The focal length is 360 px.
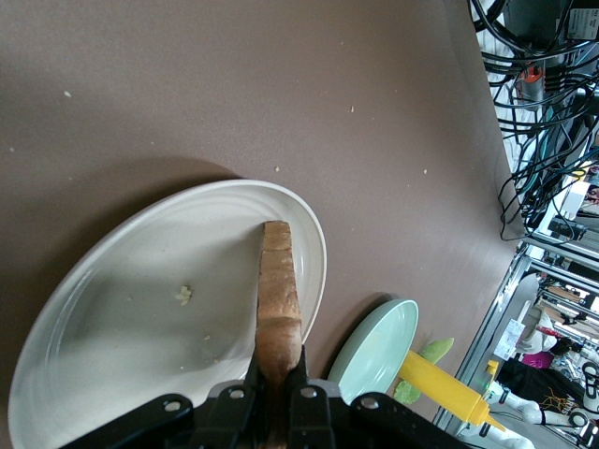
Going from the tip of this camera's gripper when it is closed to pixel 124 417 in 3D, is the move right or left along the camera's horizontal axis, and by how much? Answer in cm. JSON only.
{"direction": "left", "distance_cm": 4.1}

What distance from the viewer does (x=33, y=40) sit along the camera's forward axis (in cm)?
12.8

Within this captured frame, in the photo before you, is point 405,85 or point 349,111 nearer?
point 349,111

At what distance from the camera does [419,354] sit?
73.8 cm

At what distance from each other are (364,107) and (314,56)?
0.238 feet

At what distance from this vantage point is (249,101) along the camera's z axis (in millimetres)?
205

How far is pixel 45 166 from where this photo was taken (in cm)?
14.5

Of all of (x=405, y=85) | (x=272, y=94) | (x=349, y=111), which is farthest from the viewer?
(x=405, y=85)

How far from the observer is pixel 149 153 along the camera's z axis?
0.174m

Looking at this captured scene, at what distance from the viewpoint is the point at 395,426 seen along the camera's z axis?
0.098 meters

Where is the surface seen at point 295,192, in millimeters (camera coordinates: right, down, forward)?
(-5, -26, 264)

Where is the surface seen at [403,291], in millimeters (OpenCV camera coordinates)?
(146, 90, 522)

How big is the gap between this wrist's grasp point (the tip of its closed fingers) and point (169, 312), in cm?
8.2

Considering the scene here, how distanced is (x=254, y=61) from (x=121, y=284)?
13.8 cm

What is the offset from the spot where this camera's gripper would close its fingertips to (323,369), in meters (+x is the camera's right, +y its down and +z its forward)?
(0.034, 0.101, 0.254)

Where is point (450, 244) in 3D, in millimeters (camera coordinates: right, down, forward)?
(249, 27, 608)

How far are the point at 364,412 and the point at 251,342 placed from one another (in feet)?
0.542

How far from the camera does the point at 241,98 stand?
0.659ft

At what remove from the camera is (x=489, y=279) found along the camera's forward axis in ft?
3.448

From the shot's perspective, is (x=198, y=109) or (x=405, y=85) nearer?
(x=198, y=109)

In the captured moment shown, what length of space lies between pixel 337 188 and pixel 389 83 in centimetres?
9.8

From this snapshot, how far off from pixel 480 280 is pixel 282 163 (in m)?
0.865

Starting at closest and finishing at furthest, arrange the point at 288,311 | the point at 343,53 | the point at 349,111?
the point at 288,311 → the point at 343,53 → the point at 349,111

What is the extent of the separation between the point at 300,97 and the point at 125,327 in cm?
17.2

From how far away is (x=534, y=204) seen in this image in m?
1.034

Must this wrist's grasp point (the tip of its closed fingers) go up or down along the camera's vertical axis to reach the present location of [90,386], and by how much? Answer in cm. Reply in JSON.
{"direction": "down", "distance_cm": 2.1}

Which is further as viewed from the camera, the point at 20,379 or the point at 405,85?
the point at 405,85
